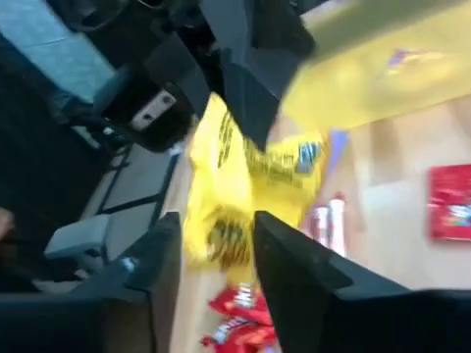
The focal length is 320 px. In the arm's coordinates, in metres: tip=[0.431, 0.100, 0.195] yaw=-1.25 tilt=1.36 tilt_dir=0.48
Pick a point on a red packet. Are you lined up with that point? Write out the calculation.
Red packet: at (468, 192)
Going straight down, the gripper lands at: (225, 229)
Error right in the picture: about 0.124 m
Error up in the picture: about 0.116 m
Picture right, in the arm's axes = (cos(yaw), sin(yaw)) = (cos(-1.25), sin(-1.25)) = (0.315, -0.949)
Picture up, in the arm's axes = (-sin(yaw), cos(yaw)) = (0.949, 0.315)
Move = error right * picture right + error up * picture up = 0.124 * (0.315, -0.949) + 0.116 * (0.949, 0.315) = (0.149, -0.081) m
Target = tip + move = (0.431, 0.100) + (0.149, -0.081) = (0.580, 0.019) m
Distance to move = sqrt(0.149^2 + (-0.081)^2) = 0.170 m
Lined up (within 0.02 m)? 0.170 >= 0.02, so no
